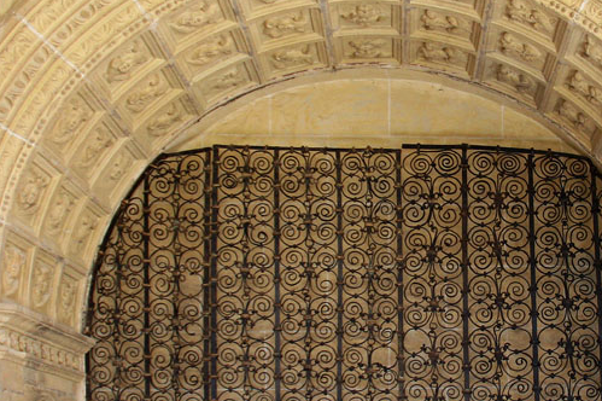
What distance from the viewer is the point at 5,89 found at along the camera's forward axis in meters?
7.52

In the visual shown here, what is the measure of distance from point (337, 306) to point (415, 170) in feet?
3.71

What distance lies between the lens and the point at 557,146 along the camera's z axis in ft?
30.4

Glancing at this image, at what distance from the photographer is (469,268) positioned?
9160 mm

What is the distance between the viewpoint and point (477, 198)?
9.24 metres

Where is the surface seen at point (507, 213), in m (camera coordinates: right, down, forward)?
(1.48, 0.09, 9.21)

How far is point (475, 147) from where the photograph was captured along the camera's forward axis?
366 inches

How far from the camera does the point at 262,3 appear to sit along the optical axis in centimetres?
815

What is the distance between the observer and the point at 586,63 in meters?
8.02

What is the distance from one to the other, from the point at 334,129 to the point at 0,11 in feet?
9.01

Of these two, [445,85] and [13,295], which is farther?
[445,85]

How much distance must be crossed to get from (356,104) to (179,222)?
155 centimetres

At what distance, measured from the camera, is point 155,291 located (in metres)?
9.24

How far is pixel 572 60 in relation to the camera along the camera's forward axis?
26.4 ft

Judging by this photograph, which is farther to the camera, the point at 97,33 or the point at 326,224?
the point at 326,224

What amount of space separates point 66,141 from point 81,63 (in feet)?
2.26

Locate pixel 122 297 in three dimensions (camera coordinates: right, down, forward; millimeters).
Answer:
(-1269, 692, 9246)

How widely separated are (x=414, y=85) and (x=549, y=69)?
1.30m

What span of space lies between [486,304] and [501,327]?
19 centimetres

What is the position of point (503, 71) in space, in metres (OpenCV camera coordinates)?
(1.39, -0.88, 8.84)

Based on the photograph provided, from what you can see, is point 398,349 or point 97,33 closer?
point 97,33
